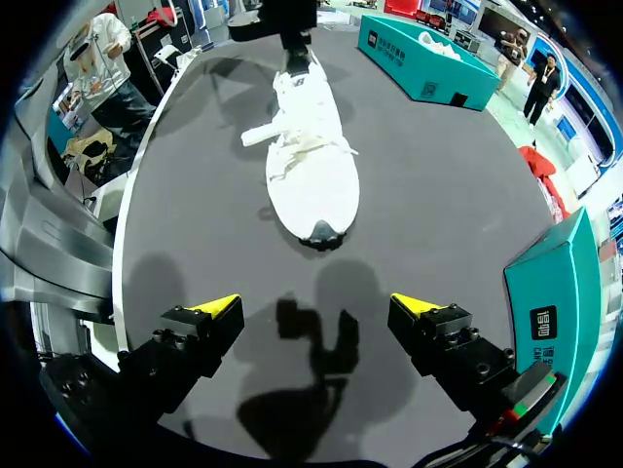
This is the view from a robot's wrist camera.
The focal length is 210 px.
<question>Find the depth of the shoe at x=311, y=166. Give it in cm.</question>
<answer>Roughly 20.7 centimeters.</answer>
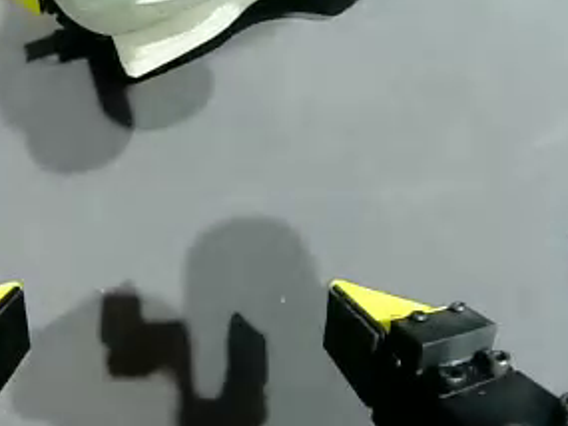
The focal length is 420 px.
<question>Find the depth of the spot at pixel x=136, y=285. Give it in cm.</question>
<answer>Roughly 21.7 centimeters.</answer>
